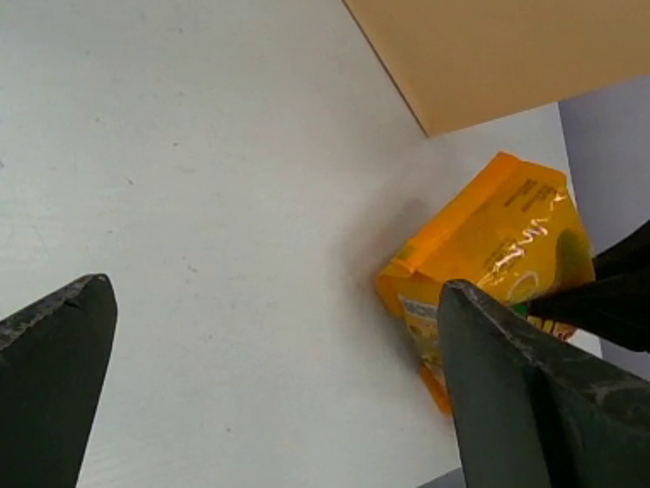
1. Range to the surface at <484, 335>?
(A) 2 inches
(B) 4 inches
B
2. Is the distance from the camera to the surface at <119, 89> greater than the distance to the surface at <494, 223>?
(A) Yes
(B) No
B
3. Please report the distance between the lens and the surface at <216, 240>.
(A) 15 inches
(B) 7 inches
A
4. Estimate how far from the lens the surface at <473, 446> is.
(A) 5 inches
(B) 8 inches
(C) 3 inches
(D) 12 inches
A
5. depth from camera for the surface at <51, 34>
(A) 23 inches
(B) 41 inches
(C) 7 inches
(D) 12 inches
D
